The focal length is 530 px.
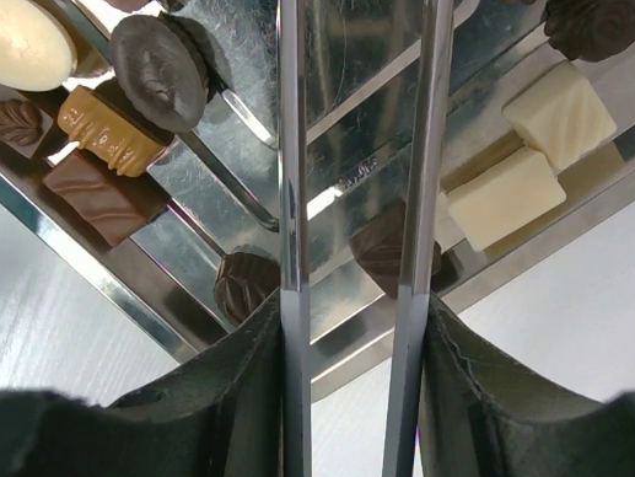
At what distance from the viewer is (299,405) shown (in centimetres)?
11.9

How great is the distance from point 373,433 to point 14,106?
0.193 metres

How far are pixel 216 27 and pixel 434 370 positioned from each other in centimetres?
13.1

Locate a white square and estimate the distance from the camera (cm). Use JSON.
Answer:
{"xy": [560, 114], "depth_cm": 16.2}

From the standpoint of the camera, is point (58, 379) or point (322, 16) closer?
point (322, 16)

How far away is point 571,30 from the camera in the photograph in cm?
15.7

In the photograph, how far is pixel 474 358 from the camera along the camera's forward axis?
9.1 cm

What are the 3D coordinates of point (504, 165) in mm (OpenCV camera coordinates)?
(64, -25, 177)

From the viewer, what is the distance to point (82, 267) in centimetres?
20.4

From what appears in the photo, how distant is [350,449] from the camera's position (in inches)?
9.83

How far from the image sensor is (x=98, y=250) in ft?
0.664

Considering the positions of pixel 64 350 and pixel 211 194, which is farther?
pixel 64 350

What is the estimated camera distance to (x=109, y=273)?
0.670 feet

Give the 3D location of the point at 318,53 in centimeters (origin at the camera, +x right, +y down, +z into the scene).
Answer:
(0.1, -6.1, 17.5)

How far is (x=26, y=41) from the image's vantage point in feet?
0.540

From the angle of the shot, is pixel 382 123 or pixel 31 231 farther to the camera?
pixel 31 231

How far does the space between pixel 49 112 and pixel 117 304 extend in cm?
7.4

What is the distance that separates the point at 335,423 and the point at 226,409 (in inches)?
7.33
